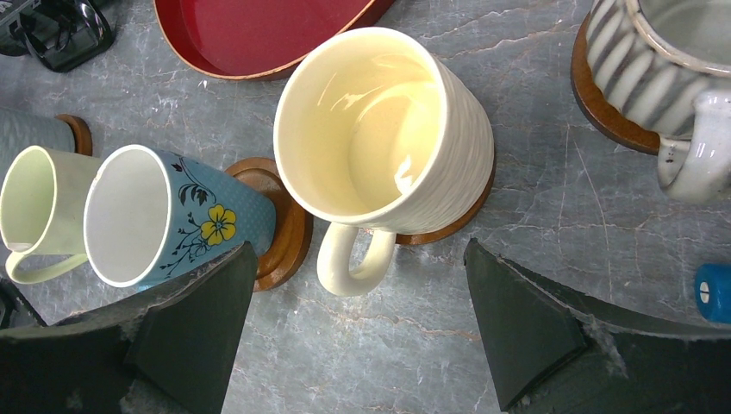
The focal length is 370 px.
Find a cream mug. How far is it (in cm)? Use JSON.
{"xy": [384, 154], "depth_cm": 24.9}
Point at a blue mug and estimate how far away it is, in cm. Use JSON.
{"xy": [171, 211], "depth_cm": 19.2}
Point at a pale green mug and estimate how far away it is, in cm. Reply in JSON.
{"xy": [34, 180], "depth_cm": 31.6}
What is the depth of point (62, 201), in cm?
27.6
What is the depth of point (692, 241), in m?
0.187
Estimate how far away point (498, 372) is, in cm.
11.4
